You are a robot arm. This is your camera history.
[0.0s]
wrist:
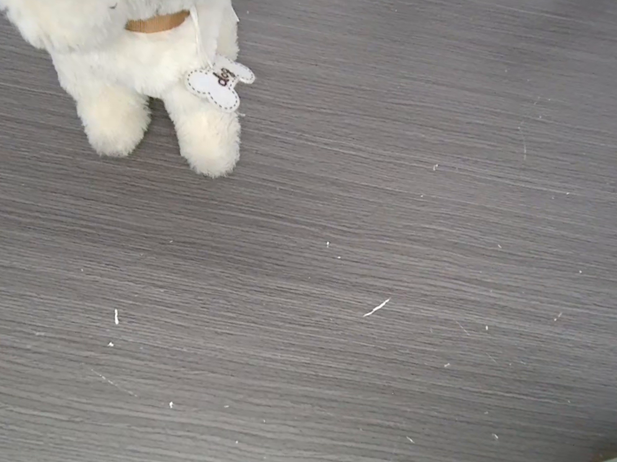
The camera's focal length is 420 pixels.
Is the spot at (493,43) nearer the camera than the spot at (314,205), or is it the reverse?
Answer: the spot at (314,205)
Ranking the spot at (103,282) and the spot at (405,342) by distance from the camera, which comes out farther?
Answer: the spot at (405,342)
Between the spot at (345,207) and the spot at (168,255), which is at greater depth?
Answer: the spot at (345,207)
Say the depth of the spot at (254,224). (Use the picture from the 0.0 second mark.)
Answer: about 31.5 centimetres
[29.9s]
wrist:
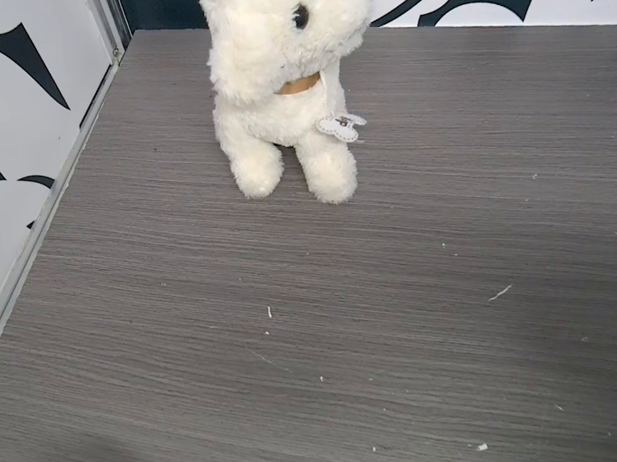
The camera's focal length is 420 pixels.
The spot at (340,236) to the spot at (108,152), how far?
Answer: about 28.1 centimetres
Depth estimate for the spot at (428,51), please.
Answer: about 55.2 centimetres
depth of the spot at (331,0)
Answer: about 28.5 centimetres
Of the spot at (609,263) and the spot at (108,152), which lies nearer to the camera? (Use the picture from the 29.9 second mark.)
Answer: the spot at (609,263)
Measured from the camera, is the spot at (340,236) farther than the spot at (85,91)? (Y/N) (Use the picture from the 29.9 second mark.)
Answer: N
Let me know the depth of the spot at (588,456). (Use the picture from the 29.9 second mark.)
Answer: about 30.3 centimetres
